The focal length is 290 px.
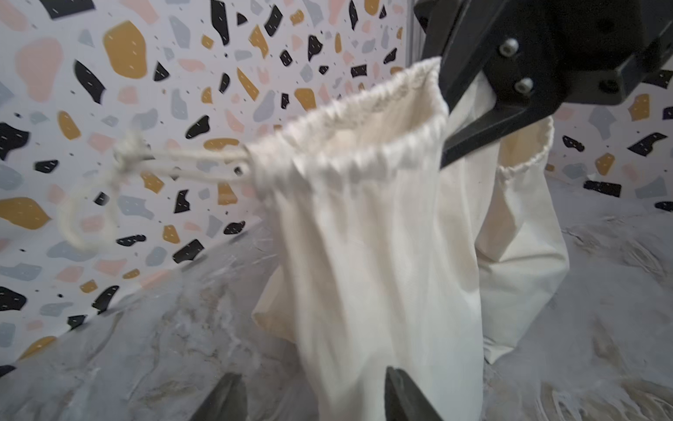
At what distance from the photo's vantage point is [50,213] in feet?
1.245

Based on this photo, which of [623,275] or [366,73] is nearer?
[623,275]

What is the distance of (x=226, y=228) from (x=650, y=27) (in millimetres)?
580

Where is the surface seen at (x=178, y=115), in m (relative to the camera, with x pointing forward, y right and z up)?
(0.459, -0.257, 0.142)

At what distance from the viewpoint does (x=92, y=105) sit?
381mm

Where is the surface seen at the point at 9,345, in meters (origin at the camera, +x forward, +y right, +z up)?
(0.384, -0.474, -0.182)

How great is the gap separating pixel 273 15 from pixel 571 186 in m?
0.631

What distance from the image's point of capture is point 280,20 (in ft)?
1.733

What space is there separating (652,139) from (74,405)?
964mm

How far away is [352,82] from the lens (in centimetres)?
68.9

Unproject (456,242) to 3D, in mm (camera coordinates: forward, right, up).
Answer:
(160, 63, -16)

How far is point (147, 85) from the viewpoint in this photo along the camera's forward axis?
419mm

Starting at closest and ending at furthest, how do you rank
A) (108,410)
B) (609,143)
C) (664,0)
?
1. (664,0)
2. (108,410)
3. (609,143)

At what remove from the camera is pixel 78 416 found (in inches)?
12.87

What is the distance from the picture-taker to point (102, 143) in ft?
1.313

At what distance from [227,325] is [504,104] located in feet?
1.340

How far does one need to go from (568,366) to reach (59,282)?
0.677 meters

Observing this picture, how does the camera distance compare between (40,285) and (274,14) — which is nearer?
(40,285)

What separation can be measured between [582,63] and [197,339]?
46.0 centimetres

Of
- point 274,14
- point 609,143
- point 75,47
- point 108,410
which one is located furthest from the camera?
point 609,143

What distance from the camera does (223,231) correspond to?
575 millimetres

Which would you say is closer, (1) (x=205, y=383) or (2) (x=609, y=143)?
(1) (x=205, y=383)

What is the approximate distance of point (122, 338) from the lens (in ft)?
1.335
